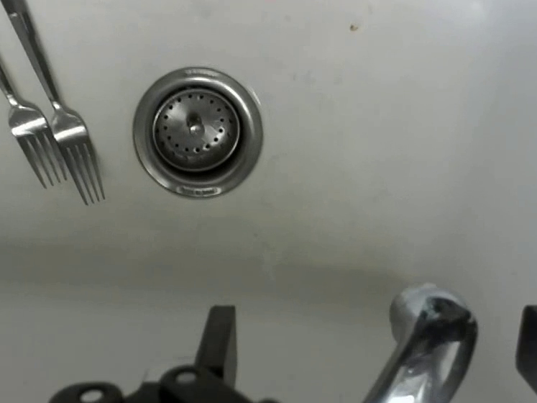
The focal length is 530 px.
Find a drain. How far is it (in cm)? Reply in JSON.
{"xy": [198, 127], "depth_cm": 48.8}
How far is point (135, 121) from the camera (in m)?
0.464
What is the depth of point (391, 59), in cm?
49.0
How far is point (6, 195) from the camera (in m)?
0.446
